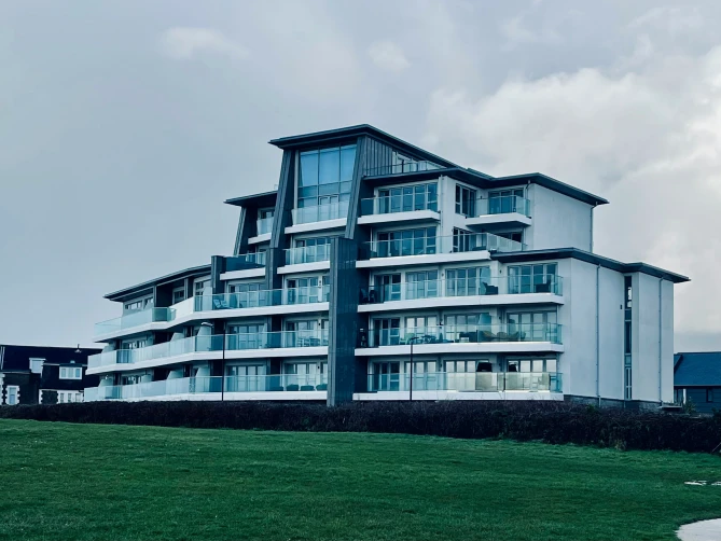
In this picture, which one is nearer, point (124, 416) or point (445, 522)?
point (445, 522)

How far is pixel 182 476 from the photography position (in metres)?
27.6

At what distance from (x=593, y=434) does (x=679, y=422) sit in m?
3.28

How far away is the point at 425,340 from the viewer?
67218 millimetres

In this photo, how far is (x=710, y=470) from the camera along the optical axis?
120 feet

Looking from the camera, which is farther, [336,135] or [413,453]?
[336,135]

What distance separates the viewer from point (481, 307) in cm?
6611

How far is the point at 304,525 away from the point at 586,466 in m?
16.5

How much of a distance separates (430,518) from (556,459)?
15.7 metres

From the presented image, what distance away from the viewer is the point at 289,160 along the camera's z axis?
7522 cm

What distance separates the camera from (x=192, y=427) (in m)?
52.9

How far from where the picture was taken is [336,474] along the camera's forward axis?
29.1 metres

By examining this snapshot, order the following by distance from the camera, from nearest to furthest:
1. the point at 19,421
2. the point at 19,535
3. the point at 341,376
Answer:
the point at 19,535
the point at 19,421
the point at 341,376

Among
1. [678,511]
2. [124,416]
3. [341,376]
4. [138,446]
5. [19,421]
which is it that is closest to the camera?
[678,511]

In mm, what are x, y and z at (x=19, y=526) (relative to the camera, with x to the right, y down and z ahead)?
(-5622, 4226, 20709)

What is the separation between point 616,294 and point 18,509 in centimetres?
5097

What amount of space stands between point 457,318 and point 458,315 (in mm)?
193

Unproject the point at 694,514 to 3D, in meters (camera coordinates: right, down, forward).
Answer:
(6.74, 4.93, 25.43)

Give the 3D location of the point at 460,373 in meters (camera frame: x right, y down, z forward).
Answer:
(5.15, 5.29, 64.61)

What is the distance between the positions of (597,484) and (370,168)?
141 feet

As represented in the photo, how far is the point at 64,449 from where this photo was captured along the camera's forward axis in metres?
32.4

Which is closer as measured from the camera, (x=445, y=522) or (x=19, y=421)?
(x=445, y=522)

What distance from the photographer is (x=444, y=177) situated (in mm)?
68723
